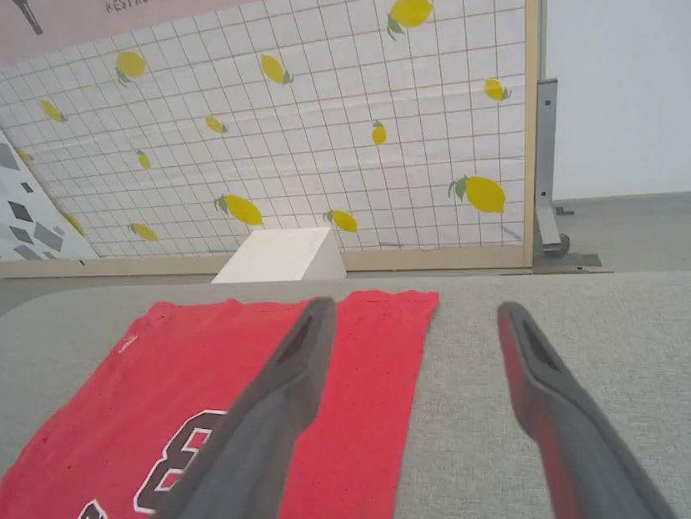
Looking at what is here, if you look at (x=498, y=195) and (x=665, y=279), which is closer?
(x=665, y=279)

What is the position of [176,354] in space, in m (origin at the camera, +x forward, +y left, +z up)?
(0.423, 0.162, -0.092)

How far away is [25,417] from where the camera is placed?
40.9 cm

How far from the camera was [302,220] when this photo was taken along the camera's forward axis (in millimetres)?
1024

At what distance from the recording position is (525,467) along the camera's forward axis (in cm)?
24.2

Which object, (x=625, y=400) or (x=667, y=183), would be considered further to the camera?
(x=667, y=183)

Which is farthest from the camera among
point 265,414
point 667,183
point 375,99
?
point 667,183

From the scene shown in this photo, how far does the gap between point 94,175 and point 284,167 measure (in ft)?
1.734

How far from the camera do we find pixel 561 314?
0.339 meters

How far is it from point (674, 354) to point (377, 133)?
670mm

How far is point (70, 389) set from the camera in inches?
16.79

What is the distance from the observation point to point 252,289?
0.500 m

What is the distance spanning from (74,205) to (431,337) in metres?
1.201

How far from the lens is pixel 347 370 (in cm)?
34.6

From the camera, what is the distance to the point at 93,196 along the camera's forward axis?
117.7 centimetres

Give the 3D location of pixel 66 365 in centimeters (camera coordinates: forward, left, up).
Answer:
(45.9, 28.6, -11.0)

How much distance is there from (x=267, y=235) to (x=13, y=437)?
2.318ft

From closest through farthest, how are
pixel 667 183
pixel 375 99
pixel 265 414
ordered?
1. pixel 265 414
2. pixel 375 99
3. pixel 667 183

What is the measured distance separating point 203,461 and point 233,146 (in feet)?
3.136

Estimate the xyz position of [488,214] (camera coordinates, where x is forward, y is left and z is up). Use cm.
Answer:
(86.2, -31.2, 9.9)

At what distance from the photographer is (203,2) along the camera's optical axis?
783 millimetres

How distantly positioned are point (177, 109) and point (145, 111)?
8.1cm

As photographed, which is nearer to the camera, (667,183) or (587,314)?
(587,314)
